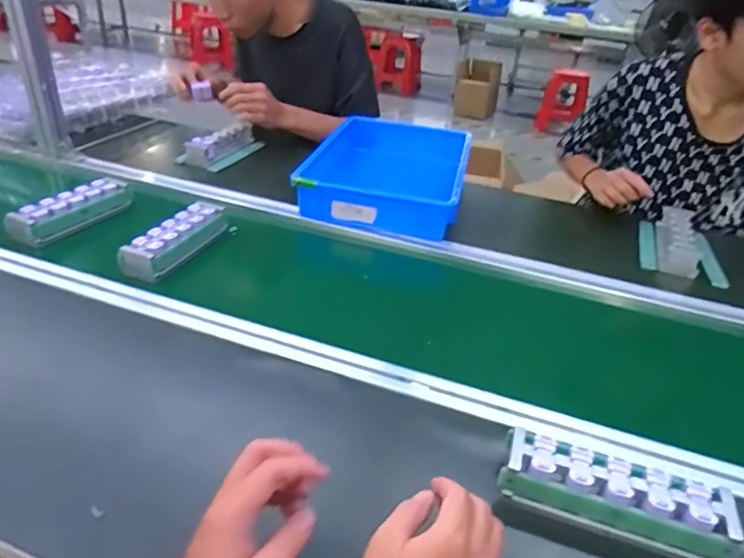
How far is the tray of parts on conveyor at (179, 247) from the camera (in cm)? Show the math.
Opposite edges: (123, 274), (223, 209)
Actual size: about 18.5 cm
Size in pixels = sqrt((223 - 123)^2 + (274 - 209)^2) = 119 px
Focal length: about 540 px
Depth = focal length * actual size / size in pixels = 540 * 18.5 / 119 = 83.9 cm
